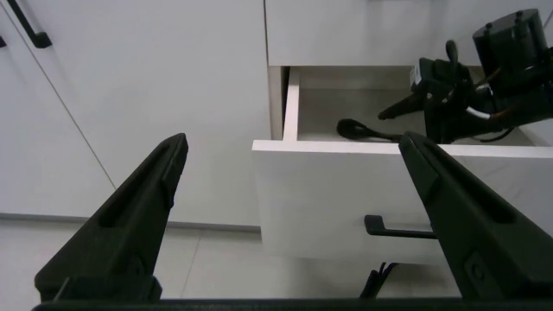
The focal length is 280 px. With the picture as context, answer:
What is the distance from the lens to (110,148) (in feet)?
1.938

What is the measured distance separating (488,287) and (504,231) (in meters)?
0.016

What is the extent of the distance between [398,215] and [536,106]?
0.179 meters

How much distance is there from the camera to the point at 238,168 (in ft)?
1.950

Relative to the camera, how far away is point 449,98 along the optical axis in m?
0.334

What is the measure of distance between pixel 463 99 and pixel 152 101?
473mm

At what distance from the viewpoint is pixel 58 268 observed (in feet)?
0.219

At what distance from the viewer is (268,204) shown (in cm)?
35.7

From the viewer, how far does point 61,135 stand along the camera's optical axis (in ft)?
1.900

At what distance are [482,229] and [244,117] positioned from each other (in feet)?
1.507

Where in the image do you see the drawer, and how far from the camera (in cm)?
(337, 181), 32.6 cm

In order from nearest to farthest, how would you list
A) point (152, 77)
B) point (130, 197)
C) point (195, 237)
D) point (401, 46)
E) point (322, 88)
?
point (130, 197) < point (401, 46) < point (152, 77) < point (322, 88) < point (195, 237)

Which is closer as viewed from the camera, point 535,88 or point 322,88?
point 535,88

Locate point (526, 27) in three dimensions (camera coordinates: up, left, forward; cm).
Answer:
(12.8, -24.2, 27.5)

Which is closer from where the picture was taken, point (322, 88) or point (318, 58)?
point (318, 58)

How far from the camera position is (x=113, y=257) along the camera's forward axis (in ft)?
0.229

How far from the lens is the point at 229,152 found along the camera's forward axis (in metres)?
0.569

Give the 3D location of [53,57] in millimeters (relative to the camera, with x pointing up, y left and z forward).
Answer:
(169, 366, 467)
